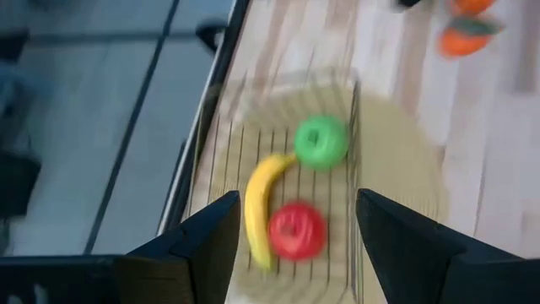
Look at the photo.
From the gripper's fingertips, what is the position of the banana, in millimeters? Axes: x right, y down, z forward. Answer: (-29, 60, 305)
